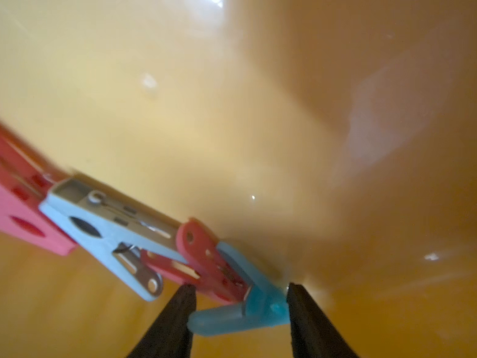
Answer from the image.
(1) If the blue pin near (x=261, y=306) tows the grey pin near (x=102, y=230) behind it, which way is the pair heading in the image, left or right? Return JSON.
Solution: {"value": "right"}
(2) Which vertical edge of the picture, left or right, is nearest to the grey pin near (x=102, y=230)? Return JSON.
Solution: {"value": "left"}
